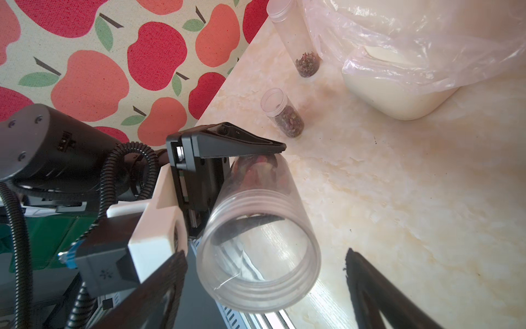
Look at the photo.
[request] sideways move needed to align with the tall jar at (x=285, y=16)?
[1] 3.6cm left [2] 3.6cm right
[reply] 2
[request] Gripper vs the tall jar at (x=285, y=16) in the camera picture: move up or move down to point straight at it?
[1] down [2] up
[reply] 2
[request] If the end effector travels 81cm straight along where it's pointed, does it stop short of the tall jar at (x=285, y=16)?
[1] Yes [2] No
[reply] 2
